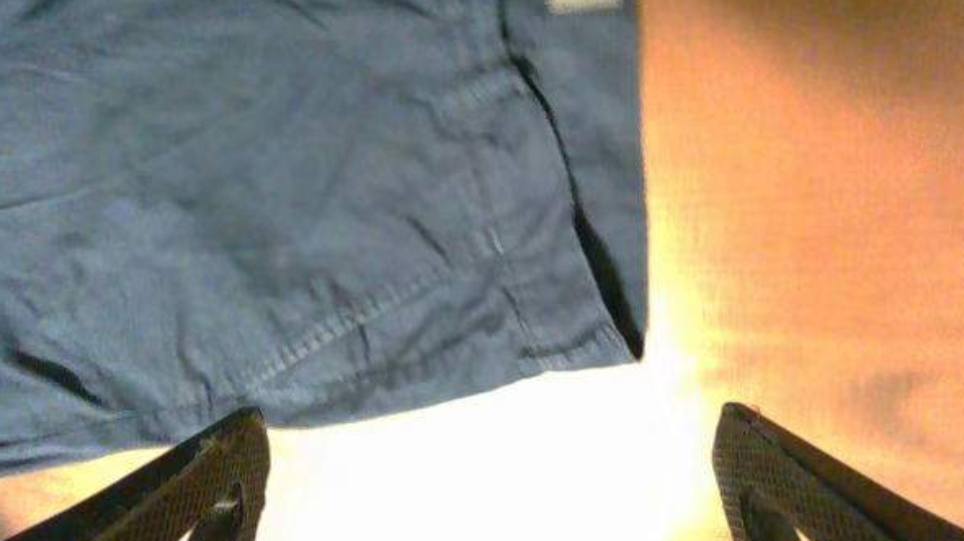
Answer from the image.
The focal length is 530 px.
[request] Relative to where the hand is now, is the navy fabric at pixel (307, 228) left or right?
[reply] Left
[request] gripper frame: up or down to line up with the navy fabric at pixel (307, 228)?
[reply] Down
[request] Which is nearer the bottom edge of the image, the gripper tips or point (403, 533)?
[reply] Point (403, 533)
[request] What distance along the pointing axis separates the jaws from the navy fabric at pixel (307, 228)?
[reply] 185 mm
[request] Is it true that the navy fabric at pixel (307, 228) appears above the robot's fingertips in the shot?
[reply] Yes
